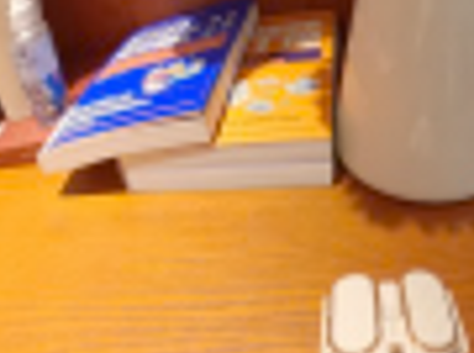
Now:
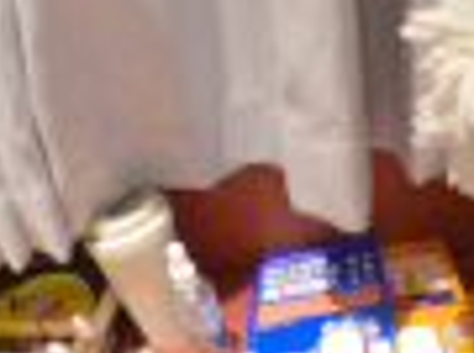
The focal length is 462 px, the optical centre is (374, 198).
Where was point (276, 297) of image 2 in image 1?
[126, 56]
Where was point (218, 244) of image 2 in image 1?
[91, 15]
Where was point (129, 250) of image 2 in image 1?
out of view
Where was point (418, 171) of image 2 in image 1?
out of view
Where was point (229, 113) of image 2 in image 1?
out of view
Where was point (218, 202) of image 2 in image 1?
out of view
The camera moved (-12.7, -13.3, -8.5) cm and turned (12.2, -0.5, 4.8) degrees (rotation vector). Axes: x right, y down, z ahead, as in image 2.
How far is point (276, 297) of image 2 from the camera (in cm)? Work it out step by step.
Match in image 1: (126, 56)
Lens distortion: too large to triangulate
Estimated depth ≈ 46.3 cm
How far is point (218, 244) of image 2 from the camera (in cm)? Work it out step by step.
Match in image 1: (91, 15)
Lens distortion: too large to triangulate
Estimated depth ≈ 51.3 cm
